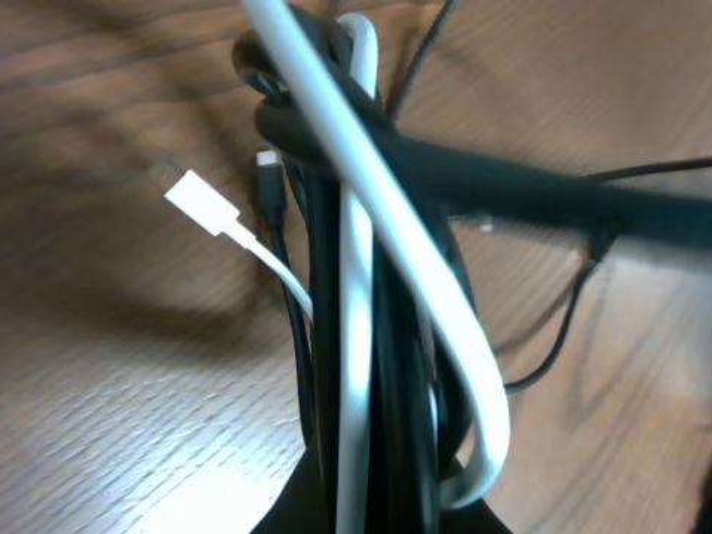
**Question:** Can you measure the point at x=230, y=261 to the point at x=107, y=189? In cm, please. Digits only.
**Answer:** 4.6

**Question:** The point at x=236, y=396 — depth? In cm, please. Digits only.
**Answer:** 17.5

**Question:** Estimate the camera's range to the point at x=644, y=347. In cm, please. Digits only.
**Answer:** 31.1

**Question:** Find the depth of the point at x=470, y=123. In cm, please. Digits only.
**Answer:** 24.8

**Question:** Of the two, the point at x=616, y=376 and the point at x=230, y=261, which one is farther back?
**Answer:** point at x=616, y=376

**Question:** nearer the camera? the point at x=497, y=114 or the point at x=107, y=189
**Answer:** point at x=107, y=189

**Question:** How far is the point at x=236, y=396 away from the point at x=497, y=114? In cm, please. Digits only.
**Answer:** 19.6

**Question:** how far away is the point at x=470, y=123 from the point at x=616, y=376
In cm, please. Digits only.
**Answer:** 18.1

